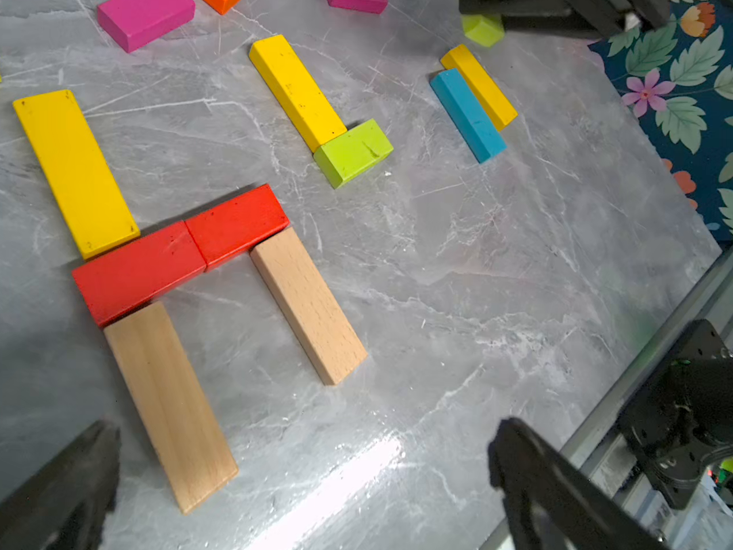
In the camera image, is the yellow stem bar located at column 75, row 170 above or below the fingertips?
above
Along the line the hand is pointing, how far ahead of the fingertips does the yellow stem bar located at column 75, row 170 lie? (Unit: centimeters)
13 cm
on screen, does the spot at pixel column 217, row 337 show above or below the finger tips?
above
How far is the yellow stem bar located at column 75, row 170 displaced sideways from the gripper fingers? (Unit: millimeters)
130 mm left
